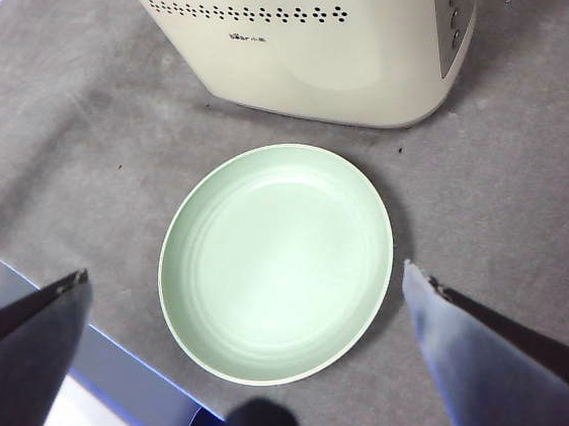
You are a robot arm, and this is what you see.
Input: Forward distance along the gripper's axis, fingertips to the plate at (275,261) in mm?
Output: 224
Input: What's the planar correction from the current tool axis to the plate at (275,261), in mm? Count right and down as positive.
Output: [20, 121]
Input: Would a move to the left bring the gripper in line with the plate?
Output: No.
